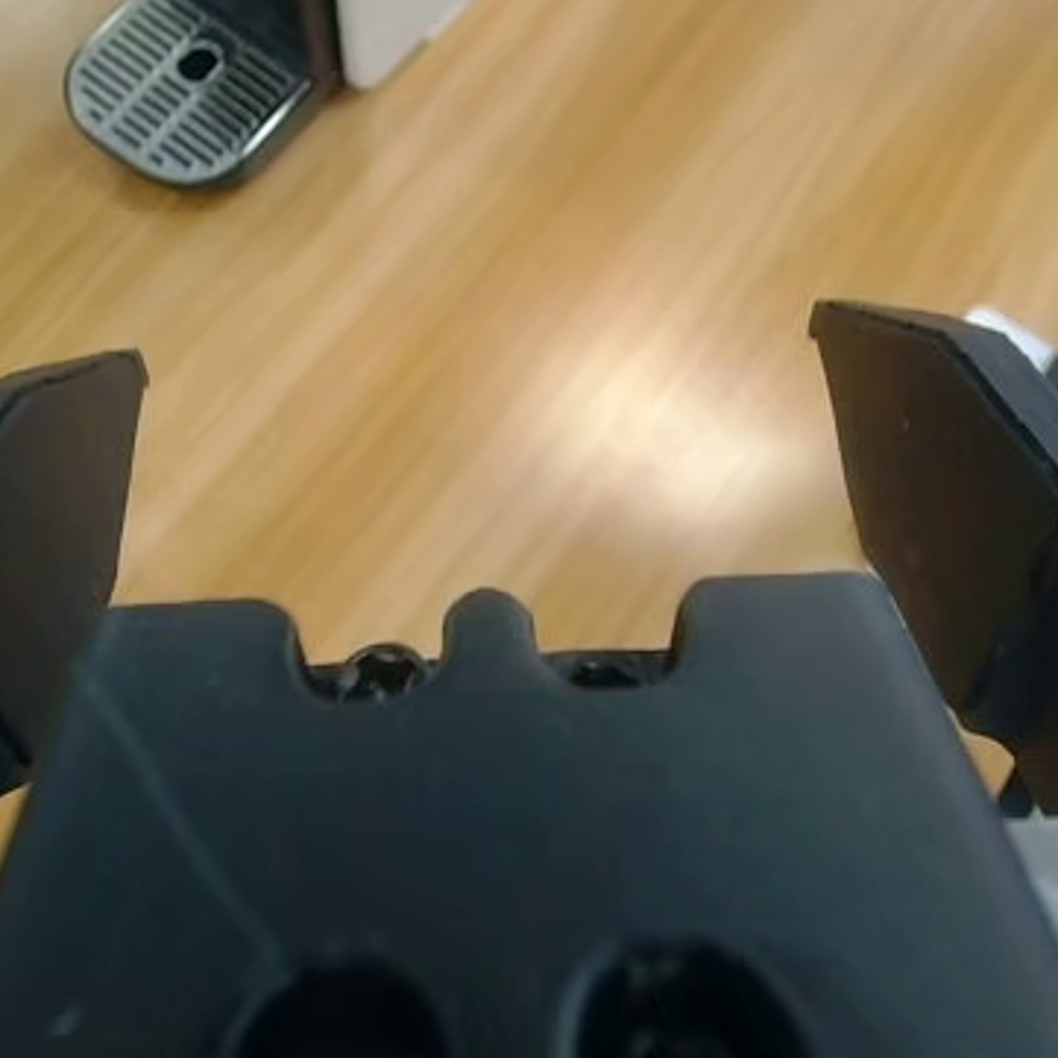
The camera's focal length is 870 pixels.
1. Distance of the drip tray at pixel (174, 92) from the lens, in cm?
34.9 centimetres
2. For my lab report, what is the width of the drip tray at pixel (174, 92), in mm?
84 millimetres
